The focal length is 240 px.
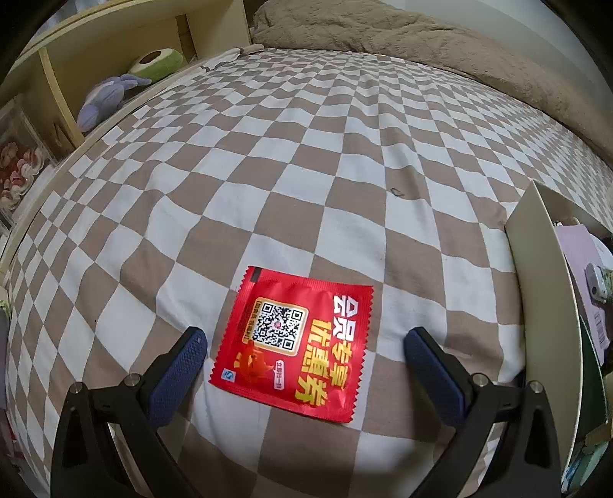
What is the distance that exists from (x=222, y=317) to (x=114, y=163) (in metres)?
0.25

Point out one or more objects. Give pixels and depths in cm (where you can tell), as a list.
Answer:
- purple plush toy (105, 102)
- brown-and-white checkered sheet (314, 161): 17.3 cm
- wooden shelf (57, 50)
- beige fleece blanket (402, 34)

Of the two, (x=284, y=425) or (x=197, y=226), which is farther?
(x=197, y=226)

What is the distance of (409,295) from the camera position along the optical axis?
0.11 metres

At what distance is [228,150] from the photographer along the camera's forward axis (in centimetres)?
18.4

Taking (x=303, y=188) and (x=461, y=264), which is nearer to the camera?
(x=461, y=264)

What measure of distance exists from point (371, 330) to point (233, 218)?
10.0 cm

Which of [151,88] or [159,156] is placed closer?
[159,156]

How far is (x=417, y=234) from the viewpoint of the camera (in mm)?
131

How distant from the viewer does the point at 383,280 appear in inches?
4.49

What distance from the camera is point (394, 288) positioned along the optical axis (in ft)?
0.37

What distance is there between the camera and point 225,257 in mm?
122

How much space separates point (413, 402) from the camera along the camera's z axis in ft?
0.27

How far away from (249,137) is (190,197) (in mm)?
89

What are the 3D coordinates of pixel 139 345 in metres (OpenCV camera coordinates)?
(-0.084, 0.043, 0.093)

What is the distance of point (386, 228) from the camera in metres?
0.13

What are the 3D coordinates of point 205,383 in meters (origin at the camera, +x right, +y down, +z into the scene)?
(-0.043, 0.054, 0.086)

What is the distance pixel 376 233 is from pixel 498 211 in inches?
4.80
